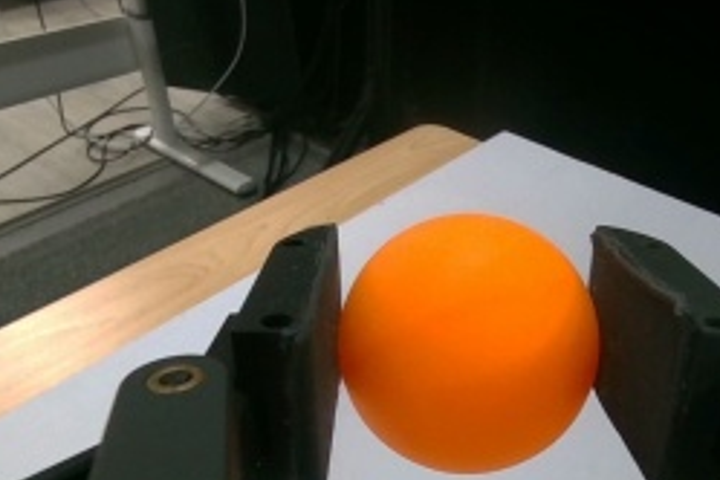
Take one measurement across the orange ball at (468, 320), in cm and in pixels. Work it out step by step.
Physical size ≈ 4.4 cm
Edges: (468, 215), (468, 472)
Size in the image = 472 - 215 = 257 px
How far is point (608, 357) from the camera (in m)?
0.106
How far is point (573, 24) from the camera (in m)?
1.249
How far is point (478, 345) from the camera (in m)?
0.097
